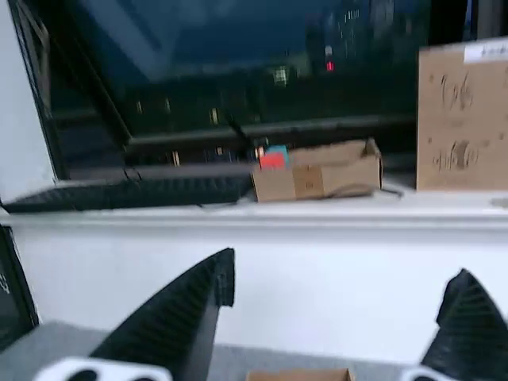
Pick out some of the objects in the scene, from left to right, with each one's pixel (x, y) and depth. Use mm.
black monitor: [18, 316]; 748 mm
black monitor: [163, 78]; 722 mm
black keyboard: [186, 190]; 601 mm
red block: [272, 160]; 610 mm
cardboard box: [352, 167]; 518 mm
cardboard box: [463, 132]; 501 mm

